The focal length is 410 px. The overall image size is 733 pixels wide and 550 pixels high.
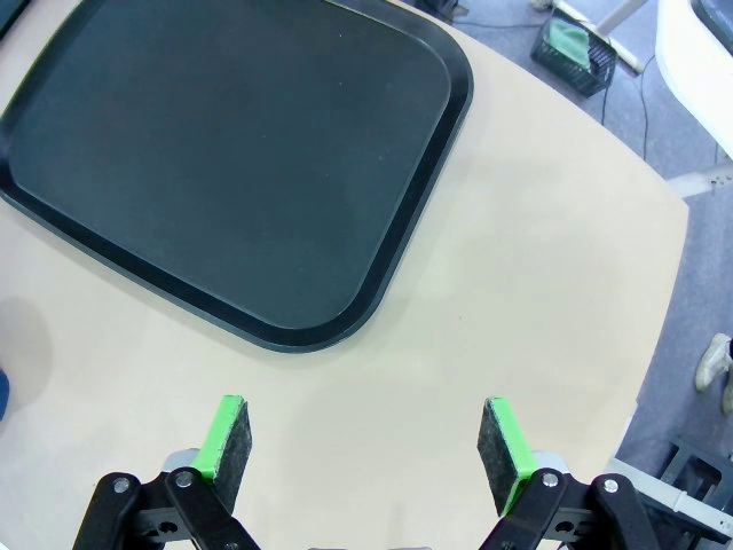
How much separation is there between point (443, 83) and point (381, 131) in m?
0.066

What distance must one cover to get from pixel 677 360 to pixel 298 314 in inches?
62.31

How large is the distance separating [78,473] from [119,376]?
0.316ft

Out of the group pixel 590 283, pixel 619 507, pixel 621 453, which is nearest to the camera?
pixel 619 507

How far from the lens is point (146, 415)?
250 mm

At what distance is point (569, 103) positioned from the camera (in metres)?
0.300

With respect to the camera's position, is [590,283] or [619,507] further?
[590,283]

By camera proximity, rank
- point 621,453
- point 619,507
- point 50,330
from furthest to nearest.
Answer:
point 621,453
point 50,330
point 619,507

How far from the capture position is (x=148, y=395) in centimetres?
25.1

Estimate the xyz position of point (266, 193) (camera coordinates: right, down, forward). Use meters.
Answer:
(-0.067, -0.060, 0.264)

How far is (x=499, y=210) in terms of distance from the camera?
28.8 centimetres

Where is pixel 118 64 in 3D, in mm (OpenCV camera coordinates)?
(-196, -172, 250)

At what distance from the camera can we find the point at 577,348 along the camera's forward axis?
0.969 ft

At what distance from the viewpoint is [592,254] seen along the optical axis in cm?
29.9

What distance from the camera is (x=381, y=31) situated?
10.96 inches

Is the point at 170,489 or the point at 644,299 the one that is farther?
the point at 644,299

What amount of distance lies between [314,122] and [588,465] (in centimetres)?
35.2

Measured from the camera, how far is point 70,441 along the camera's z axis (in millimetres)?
239

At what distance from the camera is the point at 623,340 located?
30.2cm

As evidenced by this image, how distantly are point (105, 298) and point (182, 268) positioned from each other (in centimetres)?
6.4

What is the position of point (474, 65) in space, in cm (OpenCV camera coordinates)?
(8.5, -17.2, 28.8)

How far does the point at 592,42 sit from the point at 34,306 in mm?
1753

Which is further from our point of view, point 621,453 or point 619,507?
point 621,453
